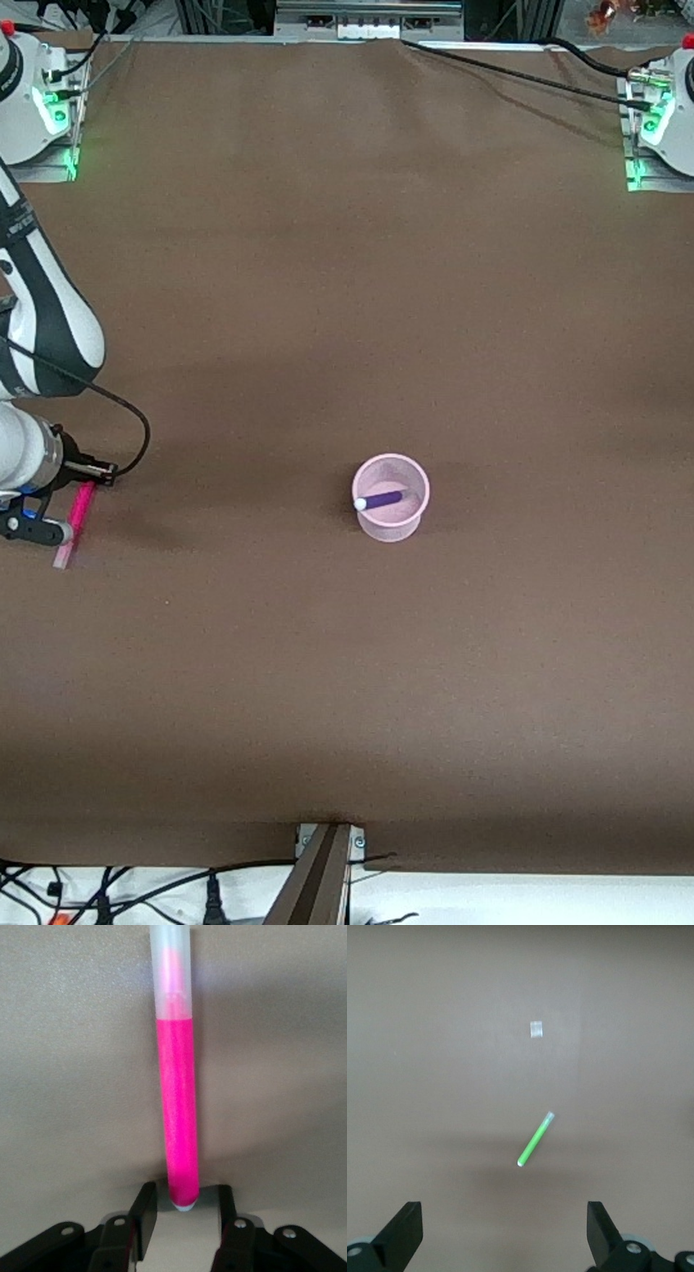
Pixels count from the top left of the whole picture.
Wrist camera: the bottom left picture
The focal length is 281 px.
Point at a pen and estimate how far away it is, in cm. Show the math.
Pixel: (176, 1119)
Edge pixels: (159, 1068), (194, 1067)
Apparent size = √((194 - 159)² + (1068 - 1067)²) = 35 px
True size ≈ 1.6 cm
Depth = focal length × true size / apparent size = 281 × 1.6 / 35 = 12.8 cm
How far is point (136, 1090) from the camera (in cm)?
13.6
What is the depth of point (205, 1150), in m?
0.15
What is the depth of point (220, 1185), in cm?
15.3
